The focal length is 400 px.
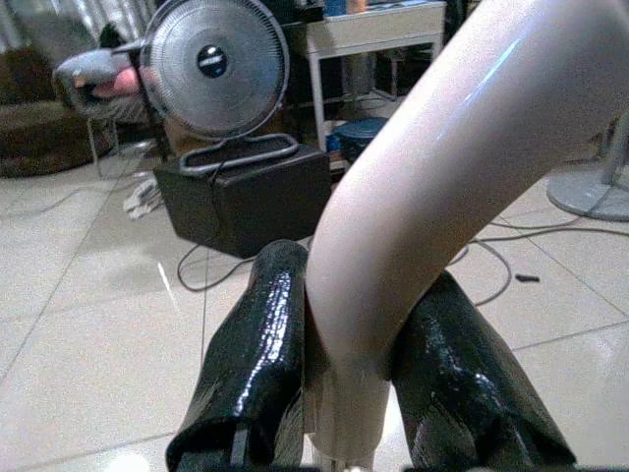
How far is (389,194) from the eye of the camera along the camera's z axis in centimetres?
6.0

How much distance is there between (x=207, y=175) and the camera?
1.222 m

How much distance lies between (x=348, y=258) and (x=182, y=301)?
1207 millimetres

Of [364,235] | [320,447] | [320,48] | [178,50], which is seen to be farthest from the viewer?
[320,48]

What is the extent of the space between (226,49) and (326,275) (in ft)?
4.049

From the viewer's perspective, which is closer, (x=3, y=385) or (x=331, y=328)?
(x=331, y=328)

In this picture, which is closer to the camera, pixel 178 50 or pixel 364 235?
pixel 364 235

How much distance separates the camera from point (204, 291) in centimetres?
121.2

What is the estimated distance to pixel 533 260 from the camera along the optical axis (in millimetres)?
1174

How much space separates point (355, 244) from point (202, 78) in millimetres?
1232

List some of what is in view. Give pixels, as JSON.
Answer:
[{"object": "black box", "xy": [246, 202]}]

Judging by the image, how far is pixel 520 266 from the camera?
1.152 m

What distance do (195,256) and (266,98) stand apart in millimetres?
582

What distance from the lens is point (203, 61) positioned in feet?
3.741

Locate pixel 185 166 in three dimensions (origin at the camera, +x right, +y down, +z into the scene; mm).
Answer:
(-417, -208, 1267)

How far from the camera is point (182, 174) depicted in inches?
49.45

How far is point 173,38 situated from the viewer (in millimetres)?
1139

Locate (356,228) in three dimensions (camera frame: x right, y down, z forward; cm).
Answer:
(0.6, -0.1, 6.3)
